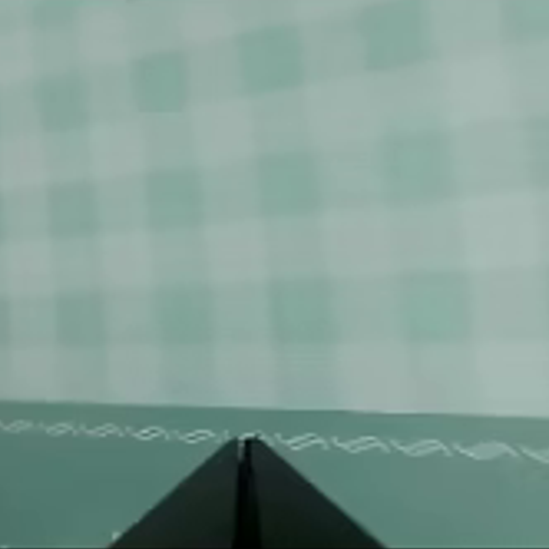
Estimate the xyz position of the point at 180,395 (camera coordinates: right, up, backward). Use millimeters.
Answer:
(-64, -82, -511)

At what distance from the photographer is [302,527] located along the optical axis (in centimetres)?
13.7

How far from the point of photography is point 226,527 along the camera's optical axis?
14.5 centimetres

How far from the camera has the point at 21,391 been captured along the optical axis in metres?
0.556

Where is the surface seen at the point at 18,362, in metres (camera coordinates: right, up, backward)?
(-0.193, -0.066, -0.559)

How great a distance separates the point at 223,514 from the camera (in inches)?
5.66

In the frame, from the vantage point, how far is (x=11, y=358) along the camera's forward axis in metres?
0.561

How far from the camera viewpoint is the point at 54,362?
550mm

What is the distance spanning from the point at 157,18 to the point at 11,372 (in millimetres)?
277

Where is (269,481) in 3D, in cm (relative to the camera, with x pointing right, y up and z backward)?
(-0.1, -4.5, -16.2)

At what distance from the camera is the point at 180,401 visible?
1.676ft

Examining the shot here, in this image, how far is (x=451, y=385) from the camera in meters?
0.451

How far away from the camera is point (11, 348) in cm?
56.3
